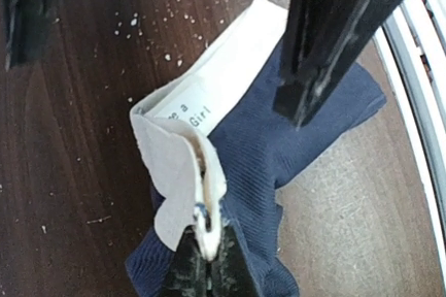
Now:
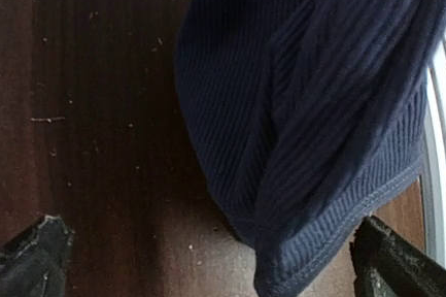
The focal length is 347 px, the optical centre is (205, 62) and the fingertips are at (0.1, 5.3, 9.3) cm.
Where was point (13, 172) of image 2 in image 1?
[85, 262]
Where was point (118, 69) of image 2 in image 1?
[141, 170]
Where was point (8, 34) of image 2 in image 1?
[50, 161]
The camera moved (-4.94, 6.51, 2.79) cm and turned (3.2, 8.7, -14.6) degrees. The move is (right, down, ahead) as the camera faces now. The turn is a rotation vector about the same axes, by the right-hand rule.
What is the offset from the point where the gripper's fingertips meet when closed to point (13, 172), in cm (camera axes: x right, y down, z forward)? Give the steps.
Same point in image 1: (85, 262)
Lens distortion: too large to triangulate
Depth by eye ≈ 15.3 cm
Right of the camera ≈ -9.8 cm
Down from the camera ≈ 5.6 cm
Offset = (right, down, depth) − fingertips = (-9.8, 5.6, 15.3) − (0.1, 5.3, 9.3) = (-9.9, 0.3, 6.0) cm
Is that point where the fingertips would close? no
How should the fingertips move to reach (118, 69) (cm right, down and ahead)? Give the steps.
Same point in image 1: (141, 170)
Lens distortion: small
With the camera's turn undone = (141, 170) rotated by (-3.2, -8.7, 14.6) degrees = (53, 169)
Disparity in y = 169 − 69 = 100 px
Pixels from centre = 169 − 62 = 107 px
Depth = (focal length × move down − pixels from centre × move ahead) ÷ disparity = (347 × 6.51 − 107 × 2.79) ÷ 100 = (2258.97 − 298.53) ÷ 100 = 1960.44 ÷ 100 = 19.6 cm
Right of the camera = (x − centre x) × depth ÷ focal length = (118 − 205) × 19.6 ÷ 347 = -4.9 cm
Down from the camera = (y − centre y) × depth ÷ focal length = (69 − 62) × 19.6 ÷ 347 = 0.4 cm
Offset = (right, down, depth) − fingertips = (-4.9, 0.4, 19.6) − (0.1, 5.3, 9.3) = (-5.0, -4.9, 10.3) cm
Is that point where the fingertips would close? no
